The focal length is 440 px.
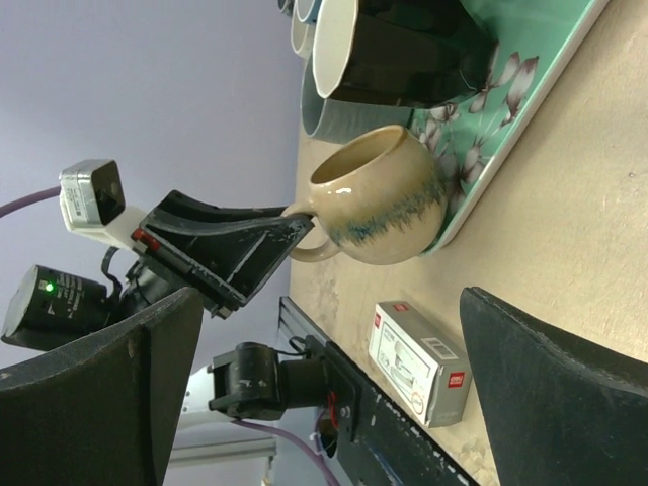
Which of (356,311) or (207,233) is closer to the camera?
(207,233)

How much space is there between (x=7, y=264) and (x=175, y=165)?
307mm

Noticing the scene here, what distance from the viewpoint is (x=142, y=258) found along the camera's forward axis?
1.070 ft

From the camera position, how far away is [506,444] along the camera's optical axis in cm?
10.9

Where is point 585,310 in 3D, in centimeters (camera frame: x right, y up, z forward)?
(14.5, -3.7, 23.7)

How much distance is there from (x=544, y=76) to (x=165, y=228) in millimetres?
265

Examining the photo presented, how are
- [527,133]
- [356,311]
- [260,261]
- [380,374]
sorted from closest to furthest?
[527,133] → [260,261] → [380,374] → [356,311]

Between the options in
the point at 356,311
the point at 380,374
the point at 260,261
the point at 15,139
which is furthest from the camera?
the point at 15,139

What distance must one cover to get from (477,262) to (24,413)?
306 millimetres

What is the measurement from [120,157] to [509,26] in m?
0.642

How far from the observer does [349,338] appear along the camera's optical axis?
0.551 metres

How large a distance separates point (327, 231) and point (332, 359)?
291 mm

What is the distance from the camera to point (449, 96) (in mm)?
317

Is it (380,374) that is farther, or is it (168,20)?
(168,20)

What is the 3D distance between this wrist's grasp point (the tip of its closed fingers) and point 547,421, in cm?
7.8

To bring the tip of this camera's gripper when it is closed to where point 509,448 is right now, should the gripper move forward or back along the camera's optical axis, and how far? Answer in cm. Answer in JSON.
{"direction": "back", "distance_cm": 4.2}

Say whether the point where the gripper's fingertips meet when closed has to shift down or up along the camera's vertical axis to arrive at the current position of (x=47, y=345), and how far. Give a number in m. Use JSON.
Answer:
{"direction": "down", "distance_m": 0.059}

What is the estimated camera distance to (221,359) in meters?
0.543

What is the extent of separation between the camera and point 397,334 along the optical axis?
14.41 inches

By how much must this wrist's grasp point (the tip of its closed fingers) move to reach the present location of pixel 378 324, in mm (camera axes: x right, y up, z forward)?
(47, -57, 251)

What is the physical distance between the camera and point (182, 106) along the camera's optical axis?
75.6 cm

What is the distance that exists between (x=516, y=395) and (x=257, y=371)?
0.459 meters

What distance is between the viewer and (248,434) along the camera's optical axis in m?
0.880

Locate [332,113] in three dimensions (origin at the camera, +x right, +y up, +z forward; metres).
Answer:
(0.008, 0.115, 0.393)

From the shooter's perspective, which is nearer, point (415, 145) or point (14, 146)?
point (415, 145)

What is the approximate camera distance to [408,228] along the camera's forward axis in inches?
12.34

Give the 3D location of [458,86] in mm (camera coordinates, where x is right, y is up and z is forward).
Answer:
(95, 111, 310)
